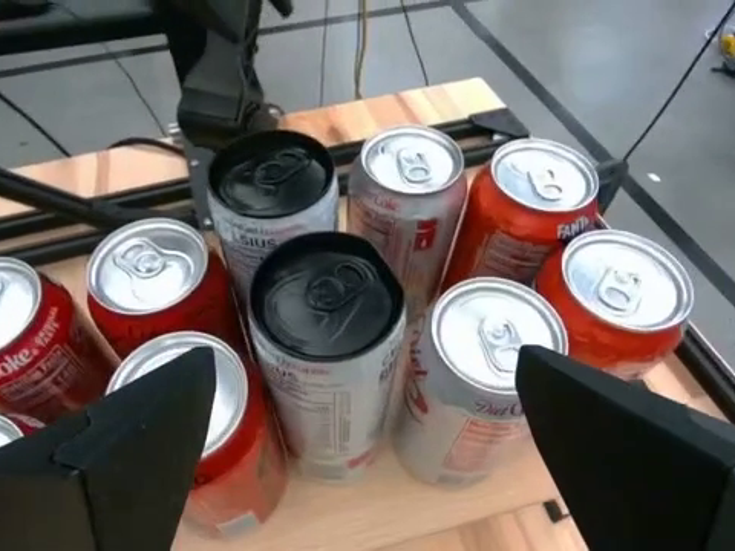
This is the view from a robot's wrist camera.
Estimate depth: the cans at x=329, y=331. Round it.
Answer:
0.17 meters
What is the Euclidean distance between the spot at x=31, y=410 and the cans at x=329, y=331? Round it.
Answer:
0.15 meters
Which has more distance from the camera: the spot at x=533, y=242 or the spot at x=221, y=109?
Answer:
the spot at x=221, y=109
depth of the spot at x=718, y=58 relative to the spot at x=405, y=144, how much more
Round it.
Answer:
2.22 meters
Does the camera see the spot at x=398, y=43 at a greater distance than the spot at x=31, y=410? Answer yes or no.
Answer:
yes
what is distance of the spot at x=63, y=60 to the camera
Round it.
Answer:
2.23 meters
